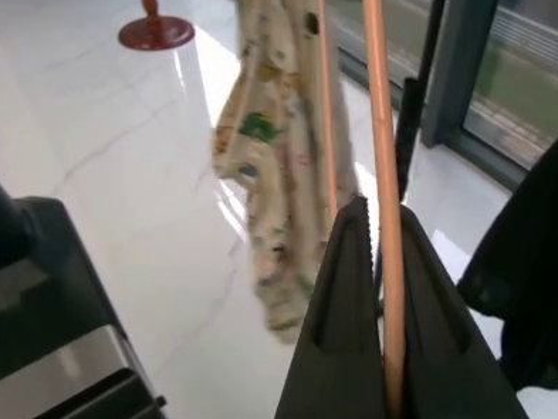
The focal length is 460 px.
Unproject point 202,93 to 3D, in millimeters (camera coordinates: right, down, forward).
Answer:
(-309, -484, 1984)

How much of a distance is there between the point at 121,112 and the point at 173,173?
0.464m

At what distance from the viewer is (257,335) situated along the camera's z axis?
118.0cm

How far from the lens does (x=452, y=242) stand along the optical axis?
139.2 centimetres

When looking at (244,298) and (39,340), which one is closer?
(39,340)

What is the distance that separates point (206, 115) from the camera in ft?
6.130

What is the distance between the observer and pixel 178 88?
2022 millimetres

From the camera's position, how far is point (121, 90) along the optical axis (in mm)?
2051

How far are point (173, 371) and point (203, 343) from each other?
0.097 metres

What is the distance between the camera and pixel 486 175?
1.607 m

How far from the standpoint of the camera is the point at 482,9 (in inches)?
56.11

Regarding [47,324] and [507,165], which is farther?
[507,165]

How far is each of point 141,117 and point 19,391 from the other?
163.8 centimetres

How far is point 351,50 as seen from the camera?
2068mm

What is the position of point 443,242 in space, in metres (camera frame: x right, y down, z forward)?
(0.525, 0.104, 1.403)

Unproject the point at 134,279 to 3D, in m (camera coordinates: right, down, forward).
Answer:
(-0.397, 0.196, 1.331)

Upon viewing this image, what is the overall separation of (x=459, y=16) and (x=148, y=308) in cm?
129.8

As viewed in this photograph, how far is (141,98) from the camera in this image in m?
1.990

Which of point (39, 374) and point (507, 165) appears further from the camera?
point (507, 165)

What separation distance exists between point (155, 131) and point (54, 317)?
148.0 centimetres

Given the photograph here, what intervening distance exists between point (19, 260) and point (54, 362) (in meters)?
0.123
